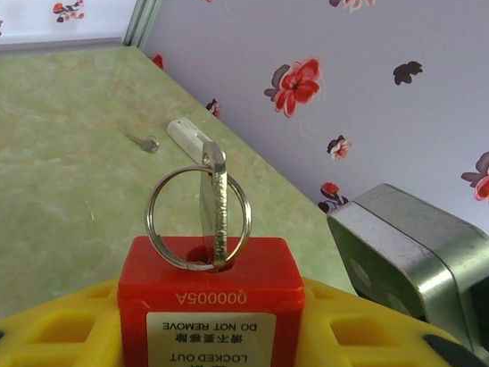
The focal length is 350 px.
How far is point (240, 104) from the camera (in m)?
0.723
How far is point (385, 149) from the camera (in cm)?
60.2
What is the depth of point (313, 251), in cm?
55.5
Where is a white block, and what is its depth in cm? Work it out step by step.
Pixel: (188, 134)
Opposite edges: (180, 148), (199, 129)
Apparent size = sqrt((199 - 180)^2 + (148 - 129)^2) = 27 px
Physical size: about 4.4 cm
Depth = focal length * physical size / apparent size = 350 * 4.4 / 27 = 57.0 cm
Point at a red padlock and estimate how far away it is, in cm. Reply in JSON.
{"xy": [210, 277], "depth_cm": 7.3}
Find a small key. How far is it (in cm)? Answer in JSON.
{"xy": [150, 142], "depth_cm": 55.2}
